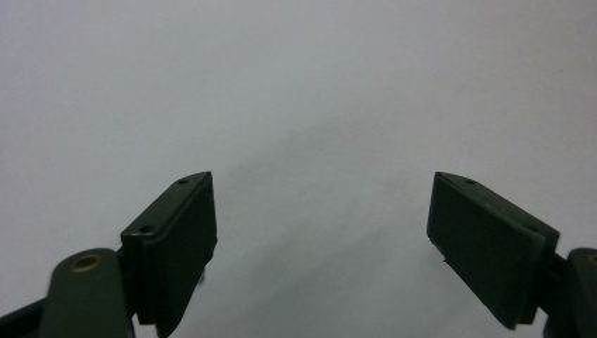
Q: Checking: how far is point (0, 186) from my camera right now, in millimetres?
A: Estimated at 164 mm.
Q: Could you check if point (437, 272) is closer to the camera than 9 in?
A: Yes
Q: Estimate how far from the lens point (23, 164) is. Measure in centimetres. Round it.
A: That's 17 cm.
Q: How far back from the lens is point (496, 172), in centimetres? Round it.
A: Point (496, 172) sits about 14 cm away.
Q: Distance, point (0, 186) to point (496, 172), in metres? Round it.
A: 0.25 m or so.
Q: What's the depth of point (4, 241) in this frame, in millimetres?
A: 147 mm.
